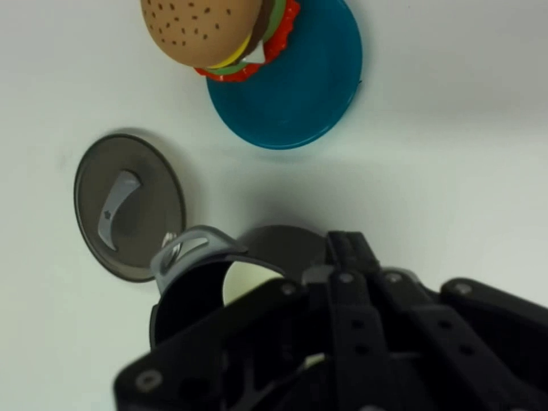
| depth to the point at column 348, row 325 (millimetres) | 98 |
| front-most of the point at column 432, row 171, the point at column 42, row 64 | point at column 432, row 171 |
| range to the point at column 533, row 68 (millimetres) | 212 |
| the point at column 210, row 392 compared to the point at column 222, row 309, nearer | point at column 210, row 392 |
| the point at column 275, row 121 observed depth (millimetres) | 257 |
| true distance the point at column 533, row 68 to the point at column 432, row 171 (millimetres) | 69 |
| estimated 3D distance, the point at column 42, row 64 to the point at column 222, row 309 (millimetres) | 293 |
